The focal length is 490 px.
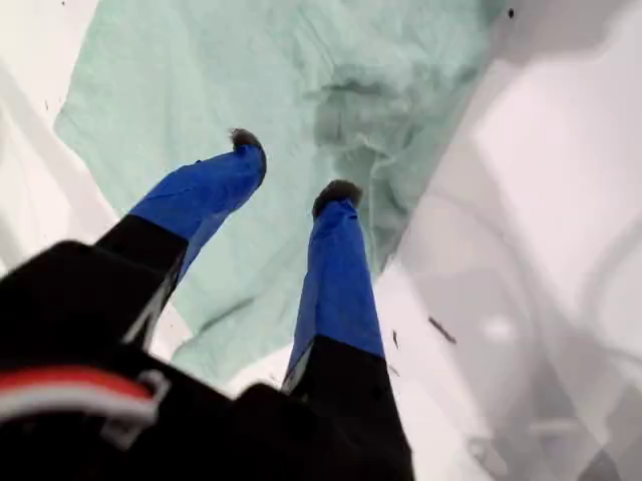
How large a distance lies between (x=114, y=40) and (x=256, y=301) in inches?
9.71

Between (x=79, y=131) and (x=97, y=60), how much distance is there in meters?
0.075

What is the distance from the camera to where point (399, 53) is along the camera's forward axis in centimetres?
24.7

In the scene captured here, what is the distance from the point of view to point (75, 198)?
0.513 metres

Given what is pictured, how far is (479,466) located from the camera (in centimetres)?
26.9

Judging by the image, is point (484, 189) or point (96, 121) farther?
point (96, 121)

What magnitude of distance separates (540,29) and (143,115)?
307 mm

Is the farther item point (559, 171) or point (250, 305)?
point (250, 305)

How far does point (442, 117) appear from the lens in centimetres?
24.4

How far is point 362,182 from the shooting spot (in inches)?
10.85

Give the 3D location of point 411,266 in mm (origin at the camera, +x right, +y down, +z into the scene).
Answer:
(52, 14, 270)

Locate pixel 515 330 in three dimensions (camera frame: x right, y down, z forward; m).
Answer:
(0.097, 0.044, 0.244)

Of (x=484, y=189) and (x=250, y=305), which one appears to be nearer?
(x=484, y=189)

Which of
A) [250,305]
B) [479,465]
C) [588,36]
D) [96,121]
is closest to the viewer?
[588,36]

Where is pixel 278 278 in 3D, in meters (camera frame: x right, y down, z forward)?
(-0.027, 0.026, 0.335)

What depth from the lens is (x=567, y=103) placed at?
0.705 ft

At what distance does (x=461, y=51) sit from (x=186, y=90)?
212mm

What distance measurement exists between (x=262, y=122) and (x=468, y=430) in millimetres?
220

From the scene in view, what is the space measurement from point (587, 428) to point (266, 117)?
24.4 cm

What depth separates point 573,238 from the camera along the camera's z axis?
0.729 feet

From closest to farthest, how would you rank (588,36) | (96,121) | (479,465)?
(588,36), (479,465), (96,121)

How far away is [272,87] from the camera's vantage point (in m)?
0.304

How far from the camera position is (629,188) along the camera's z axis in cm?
20.7
